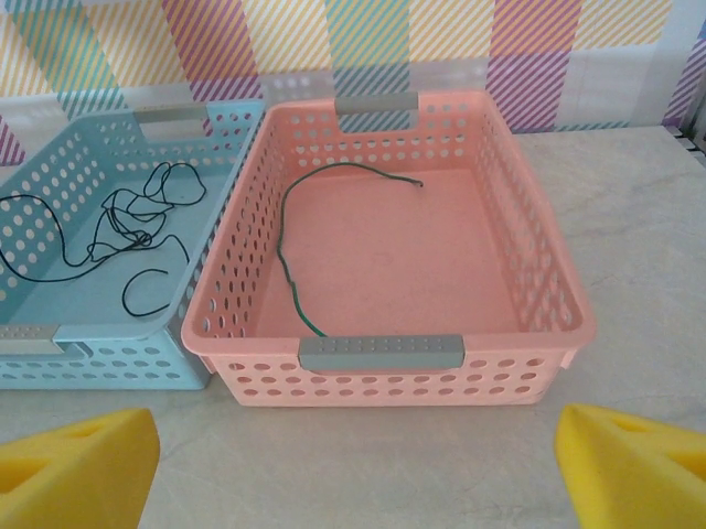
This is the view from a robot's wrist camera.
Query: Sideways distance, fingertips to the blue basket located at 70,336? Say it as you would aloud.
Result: Six inches to the left.
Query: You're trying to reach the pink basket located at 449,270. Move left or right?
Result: Right.
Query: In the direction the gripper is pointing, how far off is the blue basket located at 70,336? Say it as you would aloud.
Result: Five inches.
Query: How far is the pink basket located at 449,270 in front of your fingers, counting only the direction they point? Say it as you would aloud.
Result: Ten inches.
